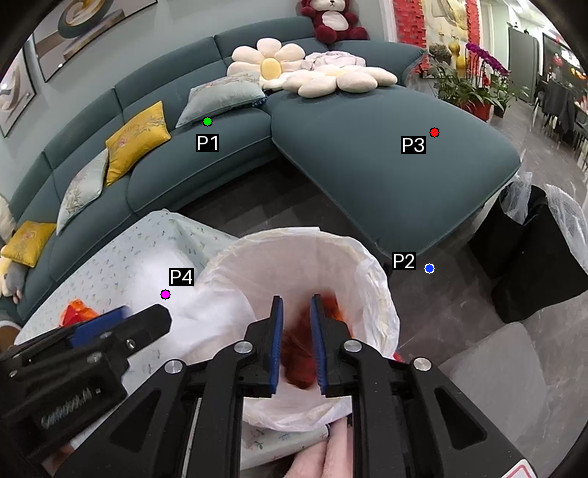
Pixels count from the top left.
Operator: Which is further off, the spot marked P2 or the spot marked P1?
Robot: The spot marked P1
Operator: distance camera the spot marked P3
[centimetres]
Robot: 50.9 cm
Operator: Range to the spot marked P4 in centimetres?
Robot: 32.2 cm
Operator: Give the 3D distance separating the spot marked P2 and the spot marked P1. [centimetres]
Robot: 110.3 cm
